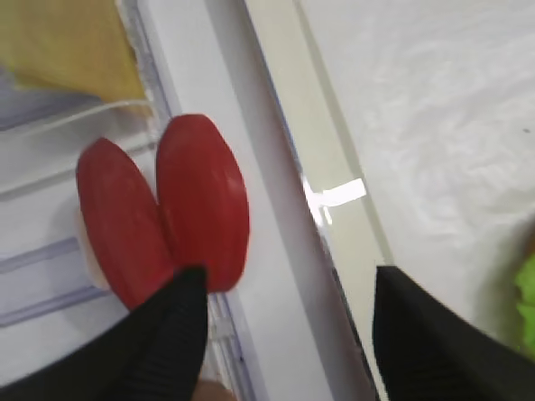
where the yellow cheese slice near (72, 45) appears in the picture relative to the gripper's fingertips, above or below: Above.
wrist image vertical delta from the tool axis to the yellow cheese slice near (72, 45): 2.4 in up.
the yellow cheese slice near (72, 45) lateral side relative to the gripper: Left.
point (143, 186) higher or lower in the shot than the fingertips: Higher.
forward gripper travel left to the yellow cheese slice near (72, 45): 4.4 in.
